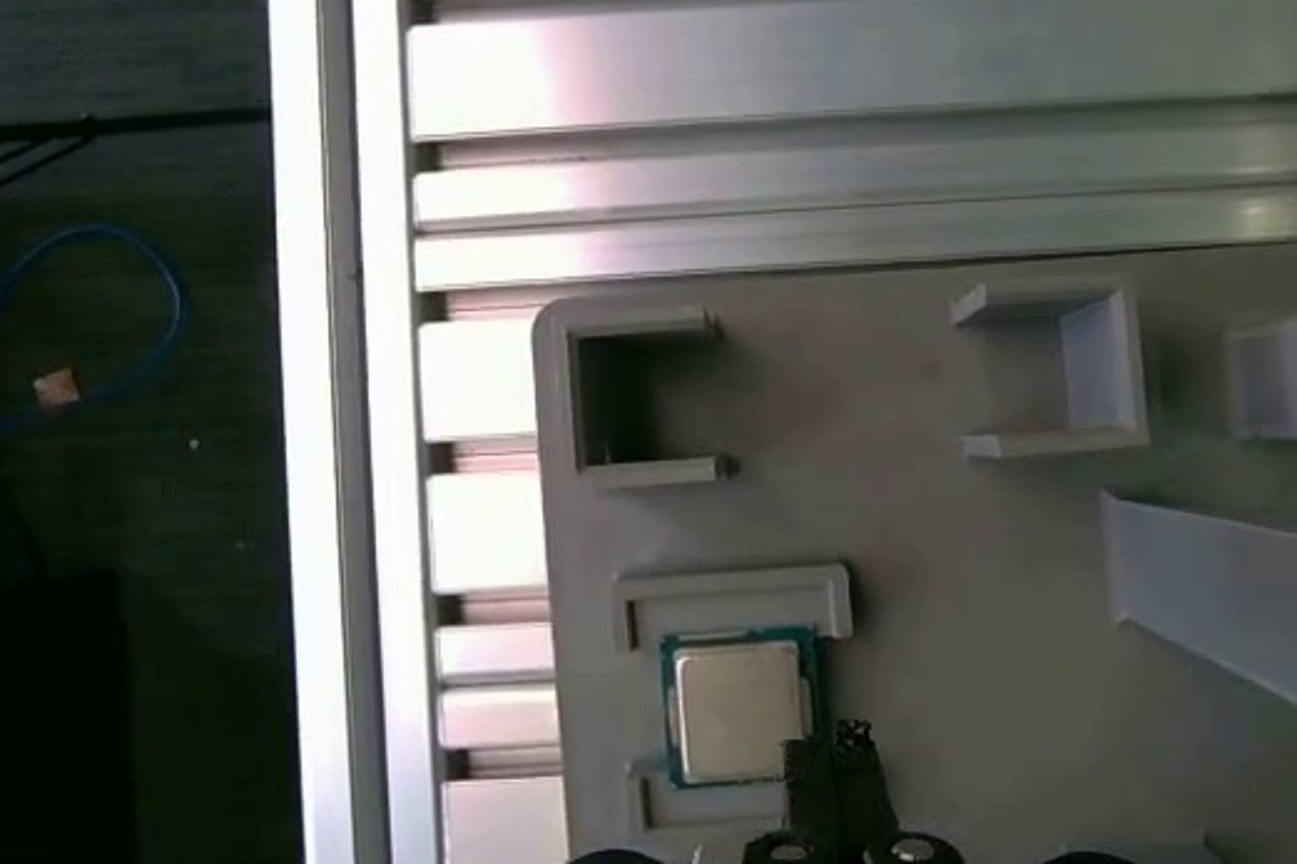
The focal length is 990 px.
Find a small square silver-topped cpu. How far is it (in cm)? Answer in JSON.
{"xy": [738, 693], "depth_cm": 23.5}
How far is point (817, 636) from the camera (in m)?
0.239
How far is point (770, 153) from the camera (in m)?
0.260
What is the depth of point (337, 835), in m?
0.254
